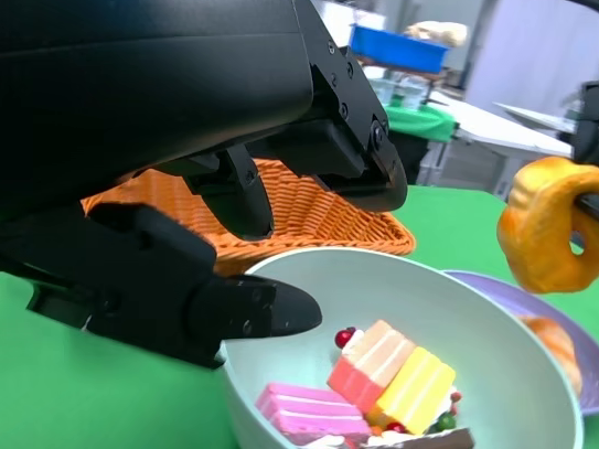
- range to the spot at <100, 238>: 9.4 cm
- the spot at <330, 61> distance to camera: 13.4 cm
- lens-to-spot at <574, 179> distance: 30.3 cm
- larger camera distance the spot at <543, 328> or the spot at <44, 354>: the spot at <543, 328>
- direct distance the spot at <543, 328>–the spot at <44, 354>: 40.4 cm
